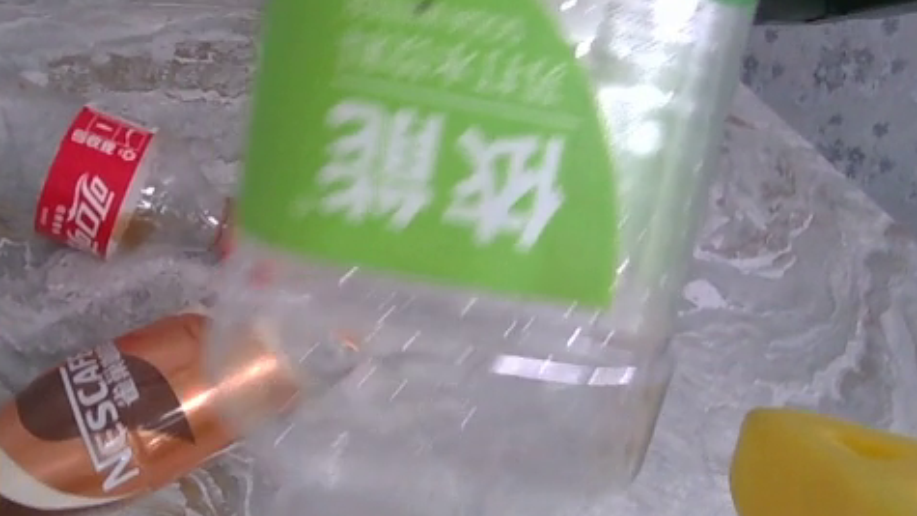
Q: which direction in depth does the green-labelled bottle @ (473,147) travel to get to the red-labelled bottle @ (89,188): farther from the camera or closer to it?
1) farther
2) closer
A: 1) farther
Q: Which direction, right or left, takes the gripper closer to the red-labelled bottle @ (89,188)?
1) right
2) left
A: 2) left
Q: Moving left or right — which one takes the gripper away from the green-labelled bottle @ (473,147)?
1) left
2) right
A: 1) left
